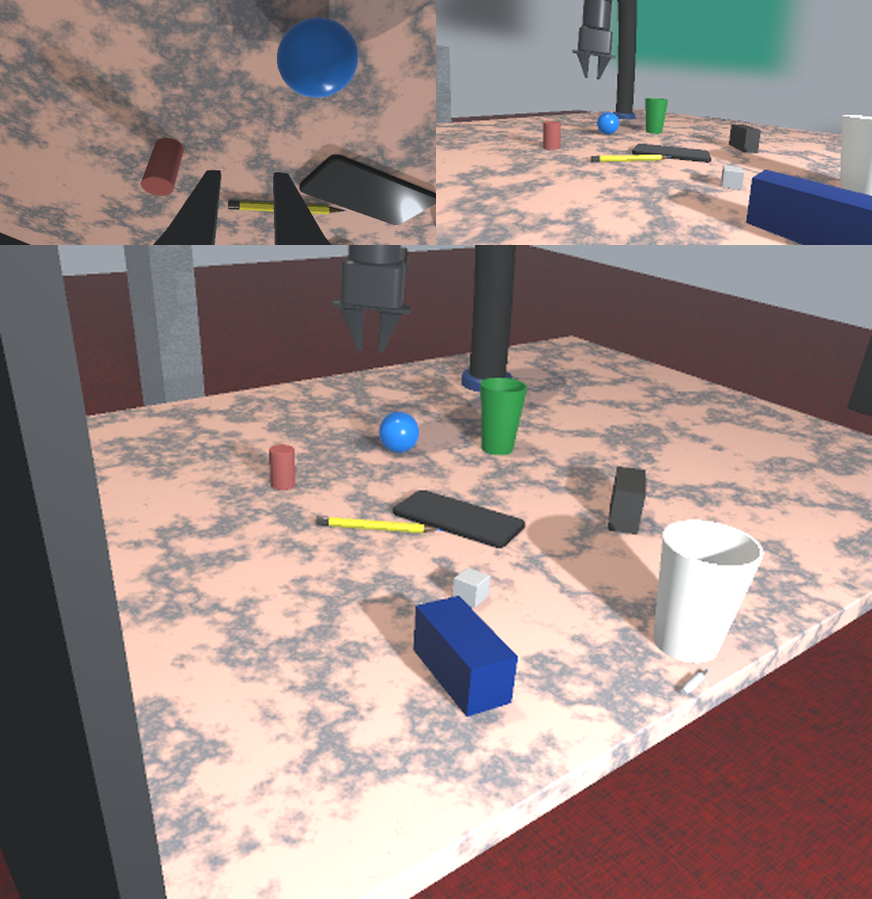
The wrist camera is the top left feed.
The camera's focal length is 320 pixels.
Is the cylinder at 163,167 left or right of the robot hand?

left

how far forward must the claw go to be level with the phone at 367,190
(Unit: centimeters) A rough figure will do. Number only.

12

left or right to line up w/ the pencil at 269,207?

right

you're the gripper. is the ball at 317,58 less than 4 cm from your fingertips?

No

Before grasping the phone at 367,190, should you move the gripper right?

Yes

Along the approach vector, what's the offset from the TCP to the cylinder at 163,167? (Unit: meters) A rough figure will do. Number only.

0.10

